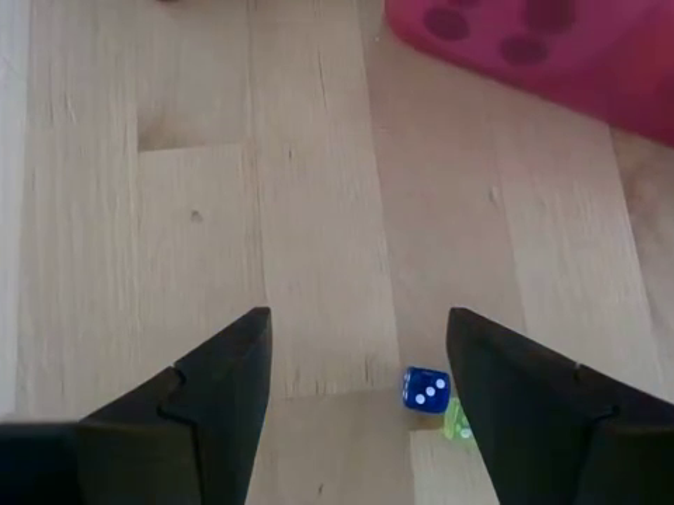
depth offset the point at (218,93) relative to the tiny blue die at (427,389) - 3 cm
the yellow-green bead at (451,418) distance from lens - 16 cm
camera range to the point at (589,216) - 18 cm
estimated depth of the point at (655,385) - 17 cm
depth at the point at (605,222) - 18 cm
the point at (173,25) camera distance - 19 cm
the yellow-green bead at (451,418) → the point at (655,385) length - 8 cm
